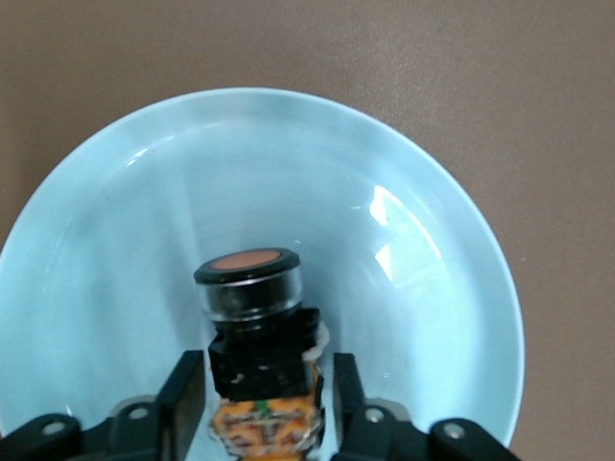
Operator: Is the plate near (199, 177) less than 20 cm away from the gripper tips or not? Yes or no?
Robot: yes
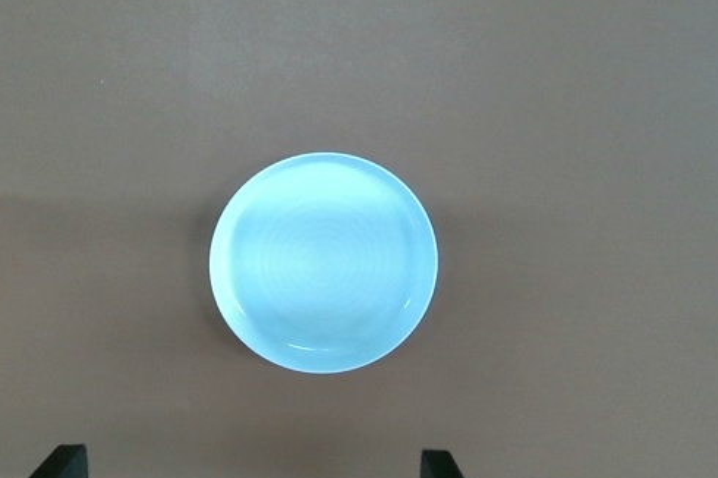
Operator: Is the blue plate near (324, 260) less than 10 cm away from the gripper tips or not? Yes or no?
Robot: no
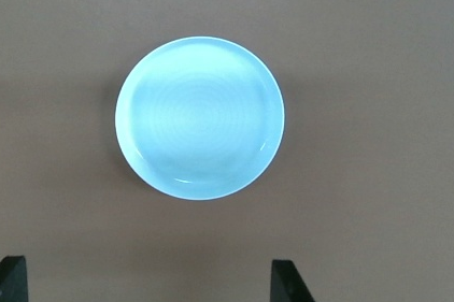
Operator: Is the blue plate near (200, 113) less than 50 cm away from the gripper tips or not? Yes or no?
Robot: yes
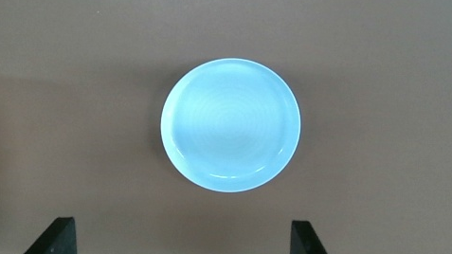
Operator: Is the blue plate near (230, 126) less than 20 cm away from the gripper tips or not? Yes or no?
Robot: no
